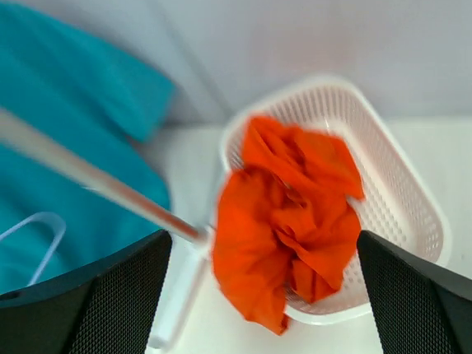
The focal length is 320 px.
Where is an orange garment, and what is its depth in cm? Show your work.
Location: (290, 227)
Opposite edges: (259, 323), (314, 132)
Size in pixels = √((314 − 259)² + (323 − 132)²) = 199 px
Real size ≈ 29.3 cm
Distance = focal length × real size / size in pixels = 320 × 29.3 / 199 = 47.1 cm
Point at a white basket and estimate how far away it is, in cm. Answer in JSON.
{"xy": [399, 209], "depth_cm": 48.4}
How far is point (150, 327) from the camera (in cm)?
12.6
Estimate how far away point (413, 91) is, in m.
0.524
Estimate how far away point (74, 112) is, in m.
0.467
